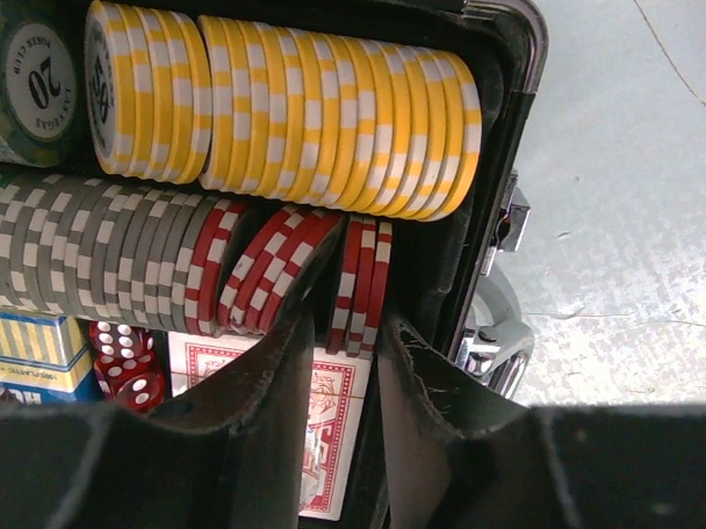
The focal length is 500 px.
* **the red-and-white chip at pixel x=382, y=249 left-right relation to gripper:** Right
